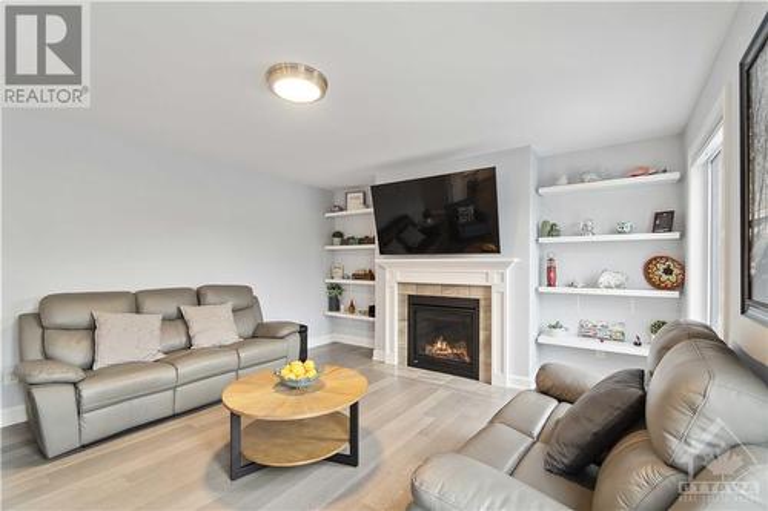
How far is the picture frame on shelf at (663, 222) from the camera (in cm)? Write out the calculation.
Edge pixels: (652, 221), (674, 221)
Actual size: about 19.8 cm
Size in the image = 674 - 652 = 22 px
Focal length: about 360 px
Depth = focal length * actual size / size in the image = 360 * 19.8 / 22 = 324.0 cm
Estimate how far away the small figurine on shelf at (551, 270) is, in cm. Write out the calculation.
Edge pixels: (551, 253), (551, 287)
Actual size: about 35.5 cm
Size in the image = 287 - 253 = 34 px
Depth = focal length * actual size / size in the image = 360 * 35.5 / 34 = 375.9 cm
